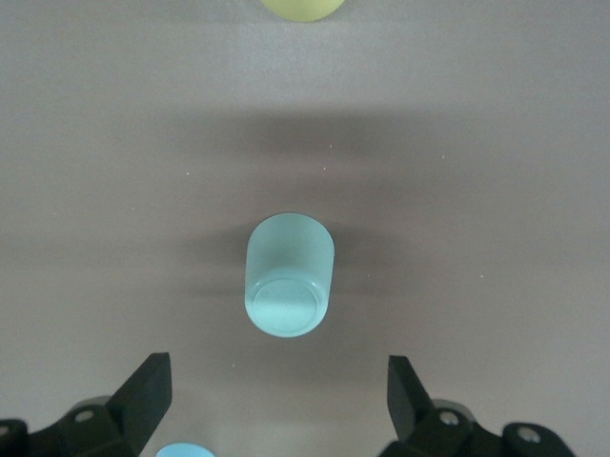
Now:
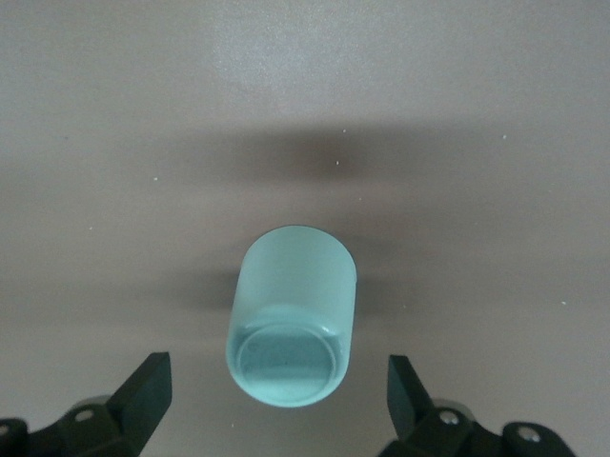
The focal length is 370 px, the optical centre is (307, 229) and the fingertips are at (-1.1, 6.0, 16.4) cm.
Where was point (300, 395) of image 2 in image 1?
[293, 327]
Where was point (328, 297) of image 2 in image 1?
[314, 264]
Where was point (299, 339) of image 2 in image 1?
[295, 289]
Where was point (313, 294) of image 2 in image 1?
[304, 262]
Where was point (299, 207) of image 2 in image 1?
[295, 198]
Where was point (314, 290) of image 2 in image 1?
[305, 259]
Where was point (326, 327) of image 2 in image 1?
[313, 282]
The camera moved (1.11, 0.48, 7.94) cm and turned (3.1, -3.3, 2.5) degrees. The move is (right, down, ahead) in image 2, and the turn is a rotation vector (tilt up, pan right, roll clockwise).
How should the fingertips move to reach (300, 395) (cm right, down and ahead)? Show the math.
Match in image 1: (293, 327)
Lens distortion: small
Corrected for the turn = (293, 327) rotated by (-3.1, 3.3, -2.5) degrees = (319, 349)
Shift in y = 349 - 395 = -46 px
Pixels from centre = 349 - 229 = 120 px
Depth = (focal length * move down - pixels from centre * move ahead) / shift = (370 * 0.48 - 120 * 7.94) / (-46) = (177.6 - 952.8) / (-46) = -775.2 / (-46) = 16.9 cm
Right of the camera = (x - centre x) * depth / focal length = (300 - 307) * 16.9 / 370 = -0.3 cm
Down from the camera = (y - centre y) * depth / focal length = (395 - 229) * 16.9 / 370 = 7.6 cm
From the fingertips = (right, down, depth) - fingertips = (-0.3, 7.6, 16.9) - (-1.1, 6.0, 16.4) = (0.8, 1.6, 0.5) cm
Would closing now pinch that exact spot? maybe
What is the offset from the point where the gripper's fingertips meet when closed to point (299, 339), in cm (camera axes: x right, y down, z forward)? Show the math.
Match in image 1: (295, 289)
Lens distortion: small
Corrected for the turn = (295, 289) rotated by (-3.1, 3.3, -2.5) degrees = (319, 310)
Shift in y = 310 - 339 = -29 px
Pixels from centre = 310 - 229 = 81 px
Depth = (focal length * move down - pixels from centre * move ahead) / shift = (370 * 0.48 - 81 * 7.94) / (-29) = (177.6 - 643.14) / (-29) = -465.54 / (-29) = 16.1 cm
Right of the camera = (x - centre x) * depth / focal length = (299 - 307) * 16.1 / 370 = -0.3 cm
Down from the camera = (y - centre y) * depth / focal length = (339 - 229) * 16.1 / 370 = 4.8 cm
From the fingertips = (right, down, depth) - fingertips = (-0.3, 4.8, 16.1) - (-1.1, 6.0, 16.4) = (0.8, -1.2, -0.3) cm
Would closing now pinch that exact spot? maybe
